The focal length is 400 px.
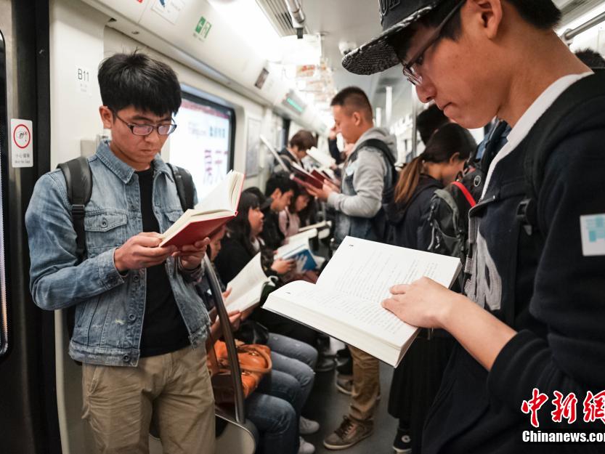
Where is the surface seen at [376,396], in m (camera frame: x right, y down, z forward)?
(0.51, 1.18, 2.76)

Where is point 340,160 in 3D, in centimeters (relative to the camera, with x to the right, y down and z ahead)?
(61, -109, 646)

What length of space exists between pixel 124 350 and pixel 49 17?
4.31ft

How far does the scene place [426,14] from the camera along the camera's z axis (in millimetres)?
765

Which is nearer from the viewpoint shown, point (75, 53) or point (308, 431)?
point (75, 53)

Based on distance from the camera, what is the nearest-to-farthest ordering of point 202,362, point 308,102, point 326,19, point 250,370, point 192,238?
point 192,238, point 202,362, point 250,370, point 326,19, point 308,102

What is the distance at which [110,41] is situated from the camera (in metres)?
2.06

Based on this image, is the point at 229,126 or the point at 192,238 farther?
the point at 229,126

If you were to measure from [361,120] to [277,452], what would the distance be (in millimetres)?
2305

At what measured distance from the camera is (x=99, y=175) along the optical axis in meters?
1.42

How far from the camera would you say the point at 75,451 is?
1.82m

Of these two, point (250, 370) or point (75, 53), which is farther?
point (250, 370)

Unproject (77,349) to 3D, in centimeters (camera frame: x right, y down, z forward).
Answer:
(-77, 42, 136)

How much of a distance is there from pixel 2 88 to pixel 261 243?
87.9 inches

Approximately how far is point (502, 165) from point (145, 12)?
6.36 feet

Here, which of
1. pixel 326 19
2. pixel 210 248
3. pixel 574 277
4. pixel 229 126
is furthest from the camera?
pixel 229 126

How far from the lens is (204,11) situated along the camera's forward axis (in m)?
2.59

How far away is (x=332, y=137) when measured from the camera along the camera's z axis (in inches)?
232

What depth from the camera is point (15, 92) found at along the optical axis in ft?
4.91

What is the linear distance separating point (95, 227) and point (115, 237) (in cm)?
7

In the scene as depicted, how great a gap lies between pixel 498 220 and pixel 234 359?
4.44 feet

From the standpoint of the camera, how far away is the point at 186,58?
112 inches

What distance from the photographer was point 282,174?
5.07 metres
